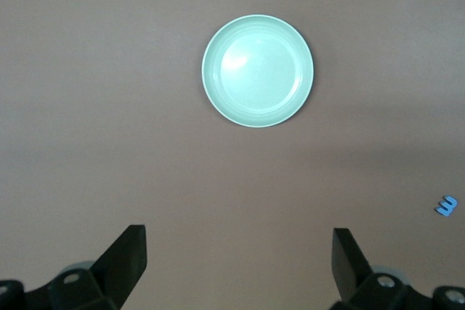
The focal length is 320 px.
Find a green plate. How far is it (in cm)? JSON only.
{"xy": [258, 65], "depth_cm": 58.6}
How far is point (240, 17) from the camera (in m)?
0.553
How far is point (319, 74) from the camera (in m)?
0.587
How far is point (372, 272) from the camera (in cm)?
11.6
